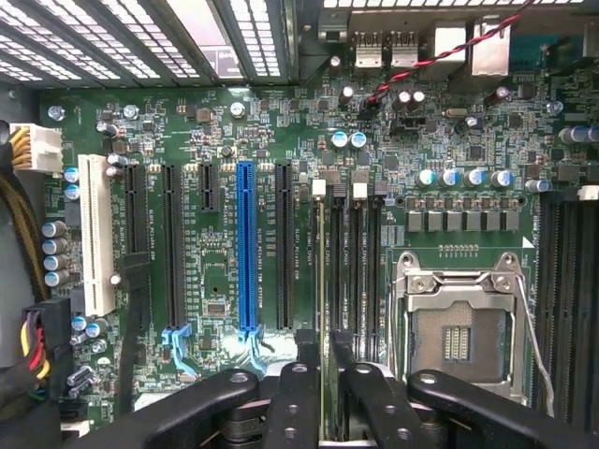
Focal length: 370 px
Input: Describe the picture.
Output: A black robot gripper is held over a green circuit board with expansion slots, memory slots and a metal-framed processor socket inside a computer case.
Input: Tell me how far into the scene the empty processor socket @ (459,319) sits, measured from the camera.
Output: I'd say 20.3 centimetres.
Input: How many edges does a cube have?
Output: Twelve edges
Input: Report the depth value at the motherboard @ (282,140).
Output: I'd say 20.1 centimetres.
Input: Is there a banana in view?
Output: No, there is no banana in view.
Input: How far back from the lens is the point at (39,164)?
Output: The camera is 18.5 centimetres from the point at (39,164).
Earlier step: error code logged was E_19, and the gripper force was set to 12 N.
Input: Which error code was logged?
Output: The error code logged was E_19.
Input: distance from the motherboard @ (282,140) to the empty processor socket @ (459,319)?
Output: Estimated: 13.9 centimetres.
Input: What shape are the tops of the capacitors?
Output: Round
